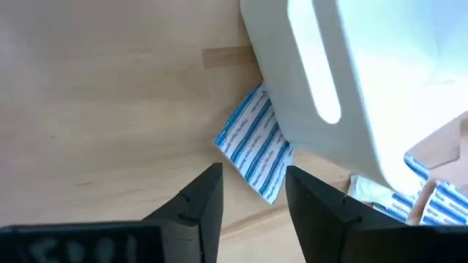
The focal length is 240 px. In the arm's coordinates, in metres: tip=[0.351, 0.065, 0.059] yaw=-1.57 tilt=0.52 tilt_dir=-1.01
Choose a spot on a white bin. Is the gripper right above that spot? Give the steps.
White bin: at (358, 110)
Where the gripper would land: (216, 156)
Offset right in the picture ≈ 0.026 m
Offset up in the picture ≈ 0.029 m
Picture right, in the arm's axes = (cos(yaw), sin(yaw)) = (cos(-1.57), sin(-1.57)) = (0.001, -1.000)
Picture up, in the arm's axes = (-sin(yaw), cos(yaw)) = (1.000, 0.001)
Move = offset right · picture right + offset up · picture up = 0.026 · (0.001, -1.000) + 0.029 · (1.000, 0.001) = (0.029, -0.026) m
Goal = tip + move = (0.351, 0.065) + (0.029, -0.026) = (0.380, 0.039) m
Distance to move = √(0.029² + (-0.026)²) = 0.039 m
Lined up (within 0.02 m)? 0.039 ≥ 0.02, so no
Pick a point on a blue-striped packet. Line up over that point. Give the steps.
Blue-striped packet: at (251, 142)
Where the gripper would land: (216, 156)
Offset right in the picture ≈ 0.022 m
Offset up in the picture ≈ 0.009 m
Picture right, in the arm's axes = (cos(yaw), sin(yaw)) = (cos(-1.57), sin(-1.57)) = (0.001, -1.000)
Picture up, in the arm's axes = (-sin(yaw), cos(yaw)) = (1.000, 0.001)
Move = offset right · picture right + offset up · picture up = 0.022 · (0.001, -1.000) + 0.009 · (1.000, 0.001) = (0.009, -0.022) m
Goal = tip + move = (0.351, 0.065) + (0.009, -0.022) = (0.360, 0.043) m
Distance to move = √(0.009² + (-0.022)²) = 0.024 m
Lined up already (within 0.02 m)? 0.024 ≥ 0.02, so no
